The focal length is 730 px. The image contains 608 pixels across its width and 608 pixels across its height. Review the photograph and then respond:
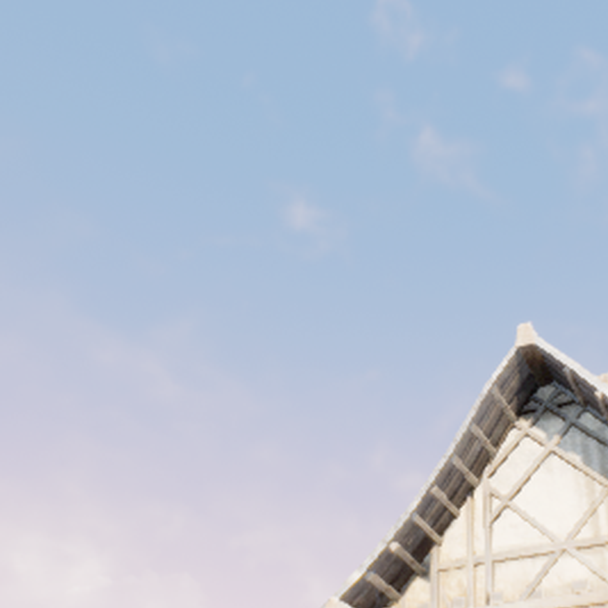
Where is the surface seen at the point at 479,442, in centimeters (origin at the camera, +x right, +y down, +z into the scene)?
(210, 165, 815)

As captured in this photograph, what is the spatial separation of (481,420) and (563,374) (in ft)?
3.60

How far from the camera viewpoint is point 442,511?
26.4 feet

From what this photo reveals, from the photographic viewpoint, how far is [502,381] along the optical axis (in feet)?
26.7

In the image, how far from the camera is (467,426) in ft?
26.0

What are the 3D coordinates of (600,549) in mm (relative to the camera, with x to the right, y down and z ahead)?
(3131, 2615, 7036)

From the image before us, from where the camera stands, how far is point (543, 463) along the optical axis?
26.3ft

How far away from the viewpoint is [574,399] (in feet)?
27.0

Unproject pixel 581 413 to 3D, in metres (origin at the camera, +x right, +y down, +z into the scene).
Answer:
(3.35, 1.34, 8.09)

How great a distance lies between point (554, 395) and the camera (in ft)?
27.6

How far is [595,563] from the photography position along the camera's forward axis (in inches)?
275

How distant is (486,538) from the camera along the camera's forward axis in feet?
25.6

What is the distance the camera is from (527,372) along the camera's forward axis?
8391 mm
